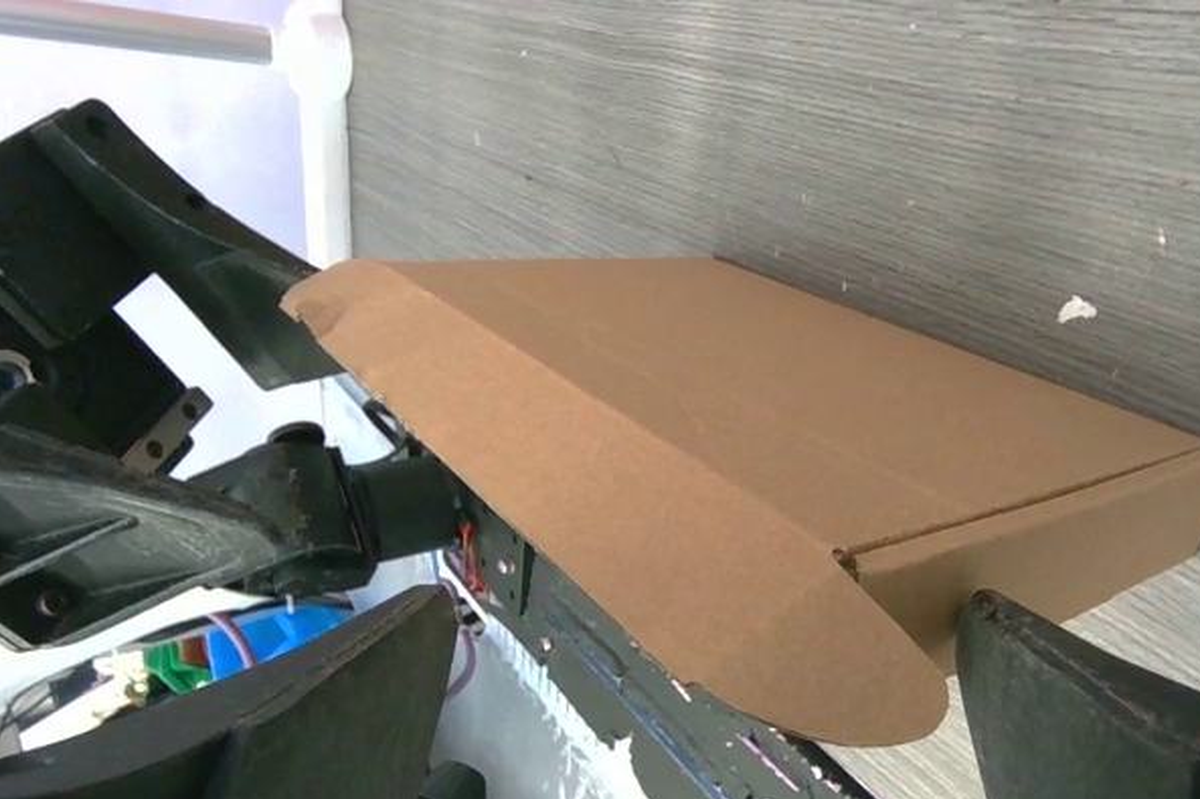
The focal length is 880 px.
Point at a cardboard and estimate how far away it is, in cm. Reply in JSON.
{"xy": [782, 474], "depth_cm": 15.1}
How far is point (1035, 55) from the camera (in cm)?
22.5
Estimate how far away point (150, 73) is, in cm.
59.3
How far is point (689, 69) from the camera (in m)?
0.330
